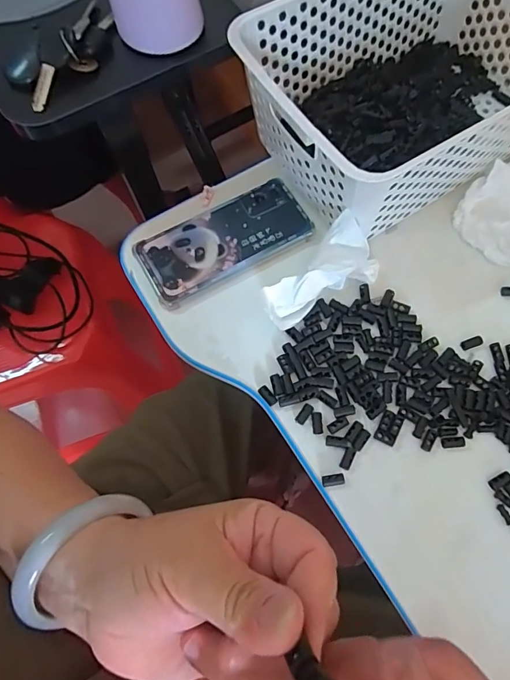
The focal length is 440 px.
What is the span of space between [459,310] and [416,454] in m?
0.144

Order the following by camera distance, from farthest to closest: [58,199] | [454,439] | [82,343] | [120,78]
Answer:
[58,199]
[82,343]
[120,78]
[454,439]

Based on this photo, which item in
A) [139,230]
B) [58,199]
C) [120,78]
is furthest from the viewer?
[58,199]

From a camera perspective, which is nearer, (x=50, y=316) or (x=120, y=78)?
(x=120, y=78)

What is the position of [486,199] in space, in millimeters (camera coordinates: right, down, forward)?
(239, -142, 437)

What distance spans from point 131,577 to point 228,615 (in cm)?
4.5

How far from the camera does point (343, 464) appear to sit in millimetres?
354

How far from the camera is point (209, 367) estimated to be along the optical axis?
39.9 cm

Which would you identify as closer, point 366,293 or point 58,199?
point 366,293

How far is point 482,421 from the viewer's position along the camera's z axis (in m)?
0.356

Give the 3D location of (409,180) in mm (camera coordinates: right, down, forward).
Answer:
(131, -131, 363)

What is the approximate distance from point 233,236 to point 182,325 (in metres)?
0.101

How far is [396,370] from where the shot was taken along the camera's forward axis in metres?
0.380

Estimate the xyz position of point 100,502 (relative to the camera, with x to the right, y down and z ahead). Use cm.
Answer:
(-7.5, 8.1, 21.9)

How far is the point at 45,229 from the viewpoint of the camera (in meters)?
0.731

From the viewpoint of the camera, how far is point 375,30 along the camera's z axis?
1.586 ft

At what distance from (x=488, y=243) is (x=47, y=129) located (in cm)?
41.0

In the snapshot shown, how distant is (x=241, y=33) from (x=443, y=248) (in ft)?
0.874

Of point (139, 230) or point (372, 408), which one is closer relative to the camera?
point (372, 408)

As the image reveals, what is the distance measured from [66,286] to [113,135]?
236mm

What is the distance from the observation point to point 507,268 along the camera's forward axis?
412mm

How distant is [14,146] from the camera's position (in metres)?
0.718

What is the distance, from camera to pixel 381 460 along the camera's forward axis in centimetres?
35.4
